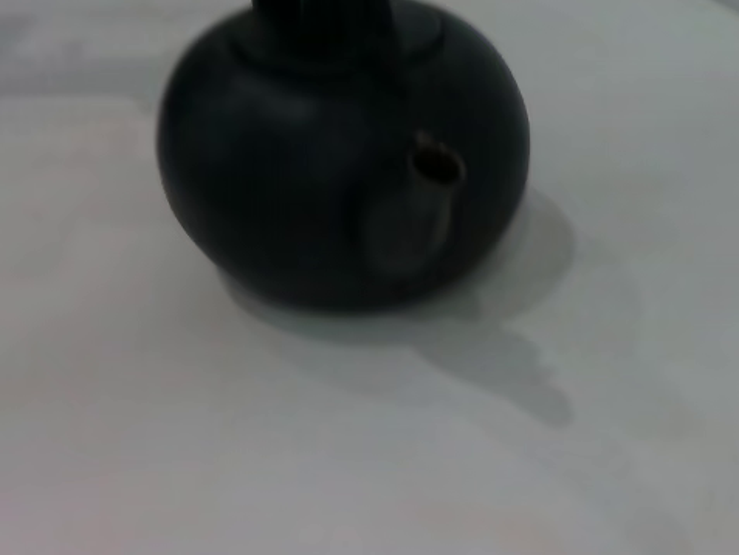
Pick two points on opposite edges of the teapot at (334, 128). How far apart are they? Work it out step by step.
Physical span ~ 12.3 cm
Edges: (188, 49), (507, 223)
Apparent span = sqrt((507 - 188)**2 + (223 - 49)**2) = 363 px
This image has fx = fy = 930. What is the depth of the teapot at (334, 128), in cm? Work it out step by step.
Depth = focal length * physical span / apparent span = 930 * 12.3 / 363 = 31.5 cm
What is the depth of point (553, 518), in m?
0.268
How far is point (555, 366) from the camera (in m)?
0.319
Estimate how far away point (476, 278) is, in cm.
35.9
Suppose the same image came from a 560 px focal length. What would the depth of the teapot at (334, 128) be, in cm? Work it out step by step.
Depth = focal length * physical span / apparent span = 560 * 12.3 / 363 = 19.0 cm
